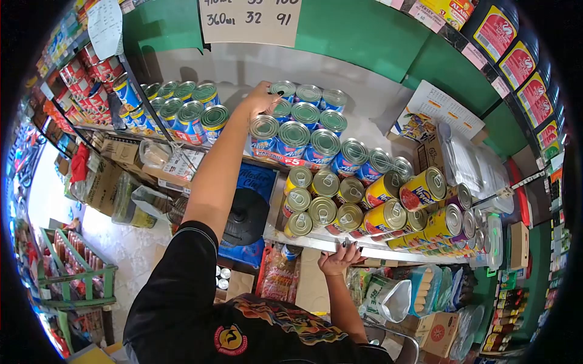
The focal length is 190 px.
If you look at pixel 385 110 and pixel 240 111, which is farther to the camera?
pixel 385 110

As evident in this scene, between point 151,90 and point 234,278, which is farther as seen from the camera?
point 234,278

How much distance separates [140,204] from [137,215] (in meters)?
0.135

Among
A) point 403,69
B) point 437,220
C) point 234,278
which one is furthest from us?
point 234,278

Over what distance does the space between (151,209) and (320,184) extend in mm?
1215

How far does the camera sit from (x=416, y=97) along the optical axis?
400 mm

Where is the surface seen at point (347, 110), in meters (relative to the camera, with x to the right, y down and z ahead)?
(0.194, -0.274, 0.599)

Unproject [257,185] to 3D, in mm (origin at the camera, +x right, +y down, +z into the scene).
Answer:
(-218, -12, 1158)

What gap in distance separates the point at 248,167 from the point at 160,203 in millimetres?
864

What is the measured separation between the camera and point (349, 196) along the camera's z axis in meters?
0.433

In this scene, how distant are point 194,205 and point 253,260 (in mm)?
910

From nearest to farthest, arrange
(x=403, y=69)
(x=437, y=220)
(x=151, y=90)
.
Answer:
(x=437, y=220), (x=403, y=69), (x=151, y=90)

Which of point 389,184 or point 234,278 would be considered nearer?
point 389,184

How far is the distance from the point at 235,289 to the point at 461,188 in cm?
128.7

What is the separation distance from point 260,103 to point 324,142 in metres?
0.173

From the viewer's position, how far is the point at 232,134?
0.332 m

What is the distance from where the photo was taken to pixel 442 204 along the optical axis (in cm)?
36.5

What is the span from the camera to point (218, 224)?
11.18 inches

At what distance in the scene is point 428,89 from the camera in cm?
35.8

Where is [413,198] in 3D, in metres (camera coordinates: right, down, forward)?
(0.236, 0.021, 0.308)

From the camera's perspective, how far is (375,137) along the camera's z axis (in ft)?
1.908

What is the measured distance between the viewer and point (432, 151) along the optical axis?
465 millimetres

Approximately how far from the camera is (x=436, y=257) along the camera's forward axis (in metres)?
0.471
